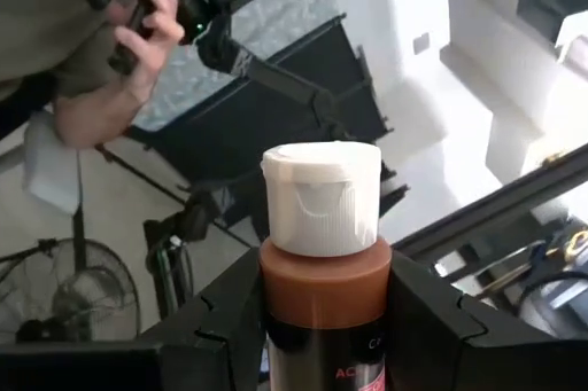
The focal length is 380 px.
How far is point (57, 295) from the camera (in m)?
1.016
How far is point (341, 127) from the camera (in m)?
0.643
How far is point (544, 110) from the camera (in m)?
2.622
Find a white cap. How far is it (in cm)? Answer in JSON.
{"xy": [320, 197], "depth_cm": 8.3}
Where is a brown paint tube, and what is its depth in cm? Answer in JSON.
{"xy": [325, 304], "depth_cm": 8.4}
